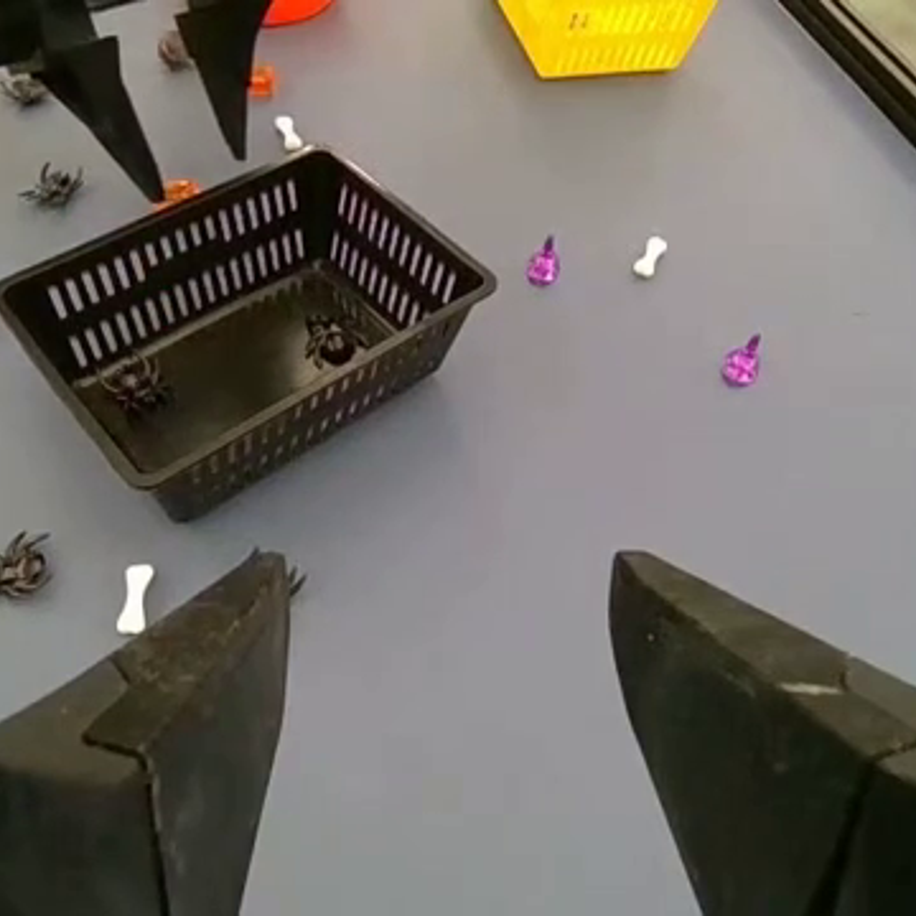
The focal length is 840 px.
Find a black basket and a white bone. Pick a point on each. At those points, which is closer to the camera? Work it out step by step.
Black basket: pixel (192, 293), depth ≈ 34.9 cm
White bone: pixel (141, 573), depth ≈ 29.0 cm
Comparison: 29.0 < 34.9
Closer to the camera: white bone
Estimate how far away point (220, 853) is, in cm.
7.4
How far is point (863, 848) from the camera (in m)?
0.06
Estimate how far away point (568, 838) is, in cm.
24.8
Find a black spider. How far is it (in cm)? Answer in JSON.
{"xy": [136, 382], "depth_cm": 33.8}
